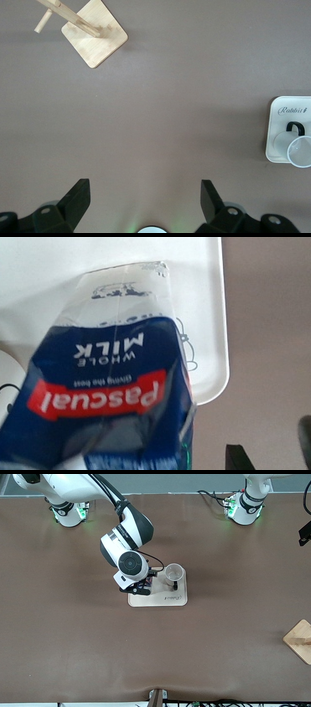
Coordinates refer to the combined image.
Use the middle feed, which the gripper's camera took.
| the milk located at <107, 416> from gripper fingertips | 7 cm |
